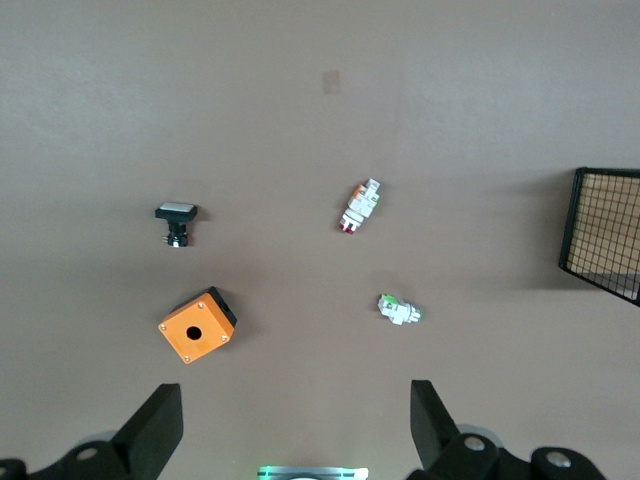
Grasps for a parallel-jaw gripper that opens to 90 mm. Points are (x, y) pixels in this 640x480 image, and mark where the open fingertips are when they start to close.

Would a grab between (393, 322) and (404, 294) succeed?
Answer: Yes

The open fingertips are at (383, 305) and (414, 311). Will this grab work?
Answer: No

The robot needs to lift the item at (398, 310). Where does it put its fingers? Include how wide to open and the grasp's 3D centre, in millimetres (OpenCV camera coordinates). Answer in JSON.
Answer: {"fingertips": [[376, 293], [424, 311]], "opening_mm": 83, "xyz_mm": [121, 91, 602]}

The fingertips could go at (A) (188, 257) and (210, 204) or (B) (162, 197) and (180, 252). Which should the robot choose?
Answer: B

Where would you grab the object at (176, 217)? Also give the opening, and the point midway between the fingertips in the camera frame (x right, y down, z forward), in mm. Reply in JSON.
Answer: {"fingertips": [[179, 198], [180, 250]], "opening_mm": 76, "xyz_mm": [-207, -28, 561]}

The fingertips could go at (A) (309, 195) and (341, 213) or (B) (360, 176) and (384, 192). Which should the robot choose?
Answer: B

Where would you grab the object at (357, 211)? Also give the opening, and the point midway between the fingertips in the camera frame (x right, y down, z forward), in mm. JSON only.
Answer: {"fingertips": [[343, 194], [373, 214]], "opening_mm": 54, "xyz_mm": [51, -57, 564]}

